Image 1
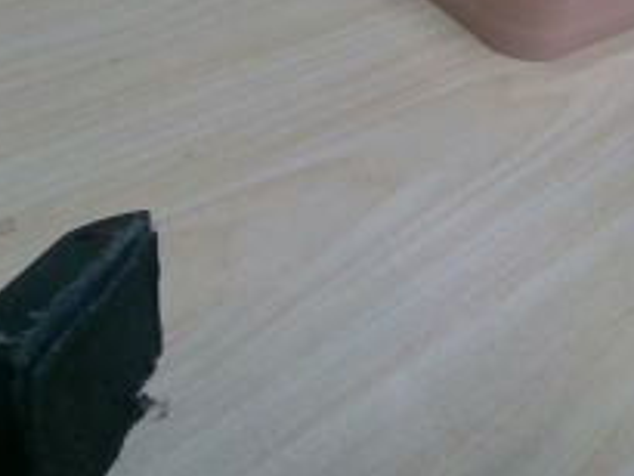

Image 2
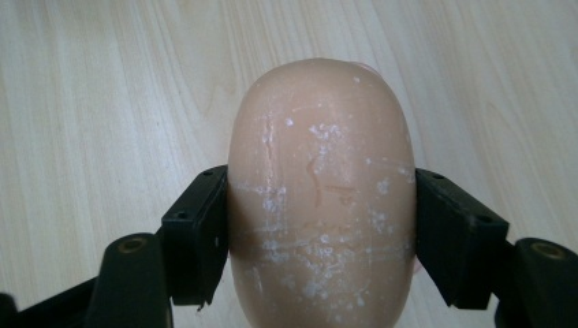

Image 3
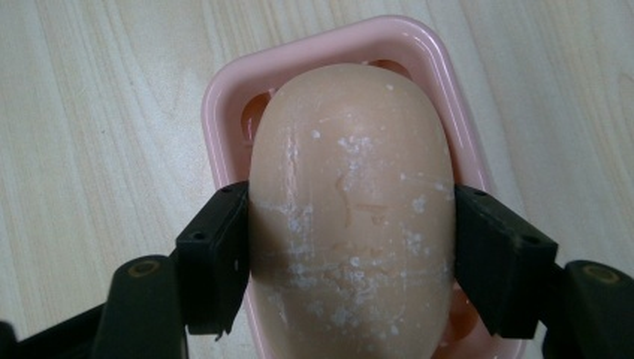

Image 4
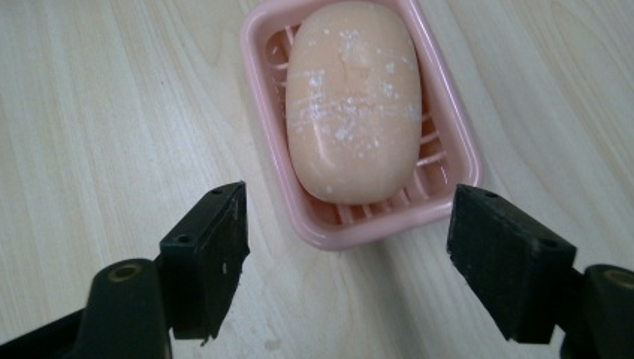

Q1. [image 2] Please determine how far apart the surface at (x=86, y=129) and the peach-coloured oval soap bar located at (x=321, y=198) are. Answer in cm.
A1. Best guess: 19.9 cm.

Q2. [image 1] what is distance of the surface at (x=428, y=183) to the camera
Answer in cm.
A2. The depth is 21.6 cm.

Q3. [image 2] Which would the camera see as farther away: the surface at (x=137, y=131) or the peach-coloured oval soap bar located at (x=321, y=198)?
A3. The surface at (x=137, y=131), it's more distant.

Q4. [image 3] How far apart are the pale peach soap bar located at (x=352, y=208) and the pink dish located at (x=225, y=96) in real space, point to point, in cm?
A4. My estimate is 6.3 cm.

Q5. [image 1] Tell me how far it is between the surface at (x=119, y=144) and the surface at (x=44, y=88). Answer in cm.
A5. The distance is about 4.1 cm.

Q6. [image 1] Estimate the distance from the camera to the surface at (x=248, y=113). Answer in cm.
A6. Approximately 23.5 cm.

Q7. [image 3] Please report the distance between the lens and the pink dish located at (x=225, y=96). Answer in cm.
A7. Roughly 11.0 cm from the viewpoint.

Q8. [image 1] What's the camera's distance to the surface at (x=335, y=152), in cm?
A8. Close to 22.4 cm.

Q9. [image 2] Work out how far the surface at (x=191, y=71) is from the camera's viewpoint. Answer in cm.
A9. The depth is 20.6 cm.

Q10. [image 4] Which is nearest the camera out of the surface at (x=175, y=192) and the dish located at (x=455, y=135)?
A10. Should be the dish located at (x=455, y=135).

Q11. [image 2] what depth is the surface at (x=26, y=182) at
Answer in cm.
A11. It's 19.8 cm away.

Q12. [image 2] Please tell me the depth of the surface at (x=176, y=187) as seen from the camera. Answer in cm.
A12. That's 19.5 cm.

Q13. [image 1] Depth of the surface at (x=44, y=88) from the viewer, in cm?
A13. 24.0 cm or so.

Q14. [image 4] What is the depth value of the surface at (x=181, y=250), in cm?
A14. 6.3 cm from the camera.

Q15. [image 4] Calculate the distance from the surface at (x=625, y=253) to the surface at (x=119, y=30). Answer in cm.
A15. They're about 29.9 cm apart.

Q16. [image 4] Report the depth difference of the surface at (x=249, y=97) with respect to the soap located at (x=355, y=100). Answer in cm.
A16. The surface at (x=249, y=97) is farther by 5.3 cm.

